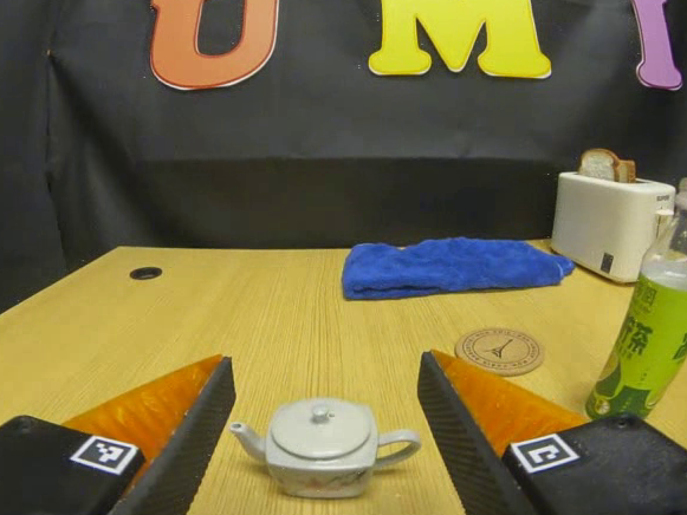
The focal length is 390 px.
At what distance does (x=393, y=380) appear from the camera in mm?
308

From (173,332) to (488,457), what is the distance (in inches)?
14.51

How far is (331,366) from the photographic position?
0.331 meters

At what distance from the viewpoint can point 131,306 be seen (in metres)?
0.424

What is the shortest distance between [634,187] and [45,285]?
42.18 inches

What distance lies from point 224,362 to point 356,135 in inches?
21.14

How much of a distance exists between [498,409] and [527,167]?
0.596m

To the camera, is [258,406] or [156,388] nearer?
[156,388]

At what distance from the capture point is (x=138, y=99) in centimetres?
59.5

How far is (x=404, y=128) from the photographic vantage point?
0.588 metres

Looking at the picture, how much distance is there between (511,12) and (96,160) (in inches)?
34.86

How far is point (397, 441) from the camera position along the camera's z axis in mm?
173

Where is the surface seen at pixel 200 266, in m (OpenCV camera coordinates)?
(-0.231, 0.021, 0.583)

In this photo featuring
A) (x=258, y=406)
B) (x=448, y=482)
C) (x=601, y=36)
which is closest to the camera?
(x=448, y=482)

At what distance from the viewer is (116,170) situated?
2.100 ft

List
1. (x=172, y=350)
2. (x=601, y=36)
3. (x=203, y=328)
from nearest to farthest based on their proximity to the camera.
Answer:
(x=172, y=350)
(x=203, y=328)
(x=601, y=36)

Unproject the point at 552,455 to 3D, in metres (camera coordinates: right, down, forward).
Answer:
(0.050, 0.056, 0.068)

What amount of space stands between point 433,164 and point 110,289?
1.811 ft

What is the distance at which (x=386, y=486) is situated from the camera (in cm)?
19.0

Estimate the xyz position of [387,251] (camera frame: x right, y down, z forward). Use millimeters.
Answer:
(64, -10, 551)

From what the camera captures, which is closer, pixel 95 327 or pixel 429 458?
pixel 429 458

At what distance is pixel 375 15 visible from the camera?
537mm

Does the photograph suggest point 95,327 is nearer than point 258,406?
No
